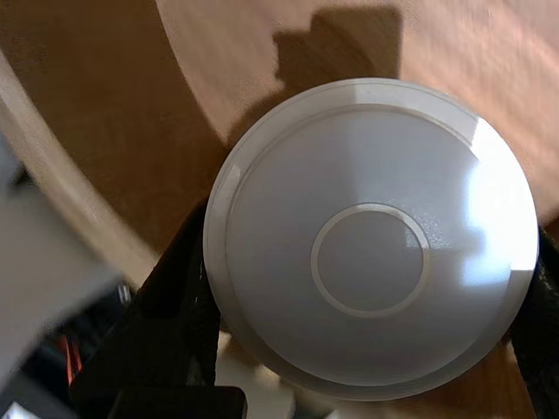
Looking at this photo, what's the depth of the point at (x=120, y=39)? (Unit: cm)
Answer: 19.8cm.
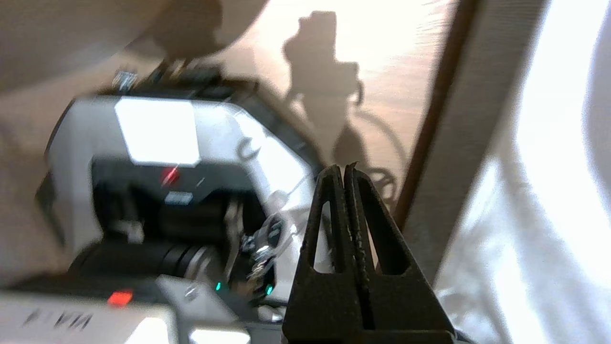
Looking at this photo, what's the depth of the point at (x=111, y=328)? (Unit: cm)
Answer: 29.8cm.
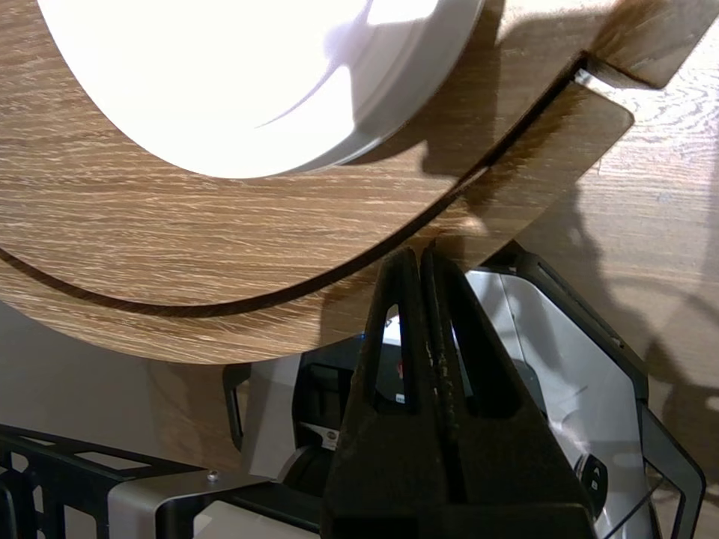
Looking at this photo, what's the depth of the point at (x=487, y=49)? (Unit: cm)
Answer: 11.0cm.
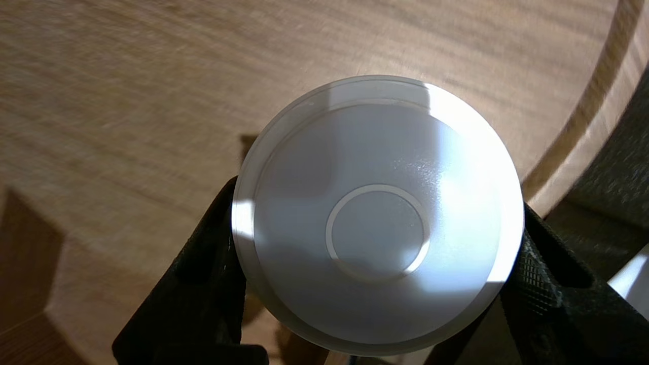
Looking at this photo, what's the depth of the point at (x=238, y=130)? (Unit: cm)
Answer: 17.5cm.
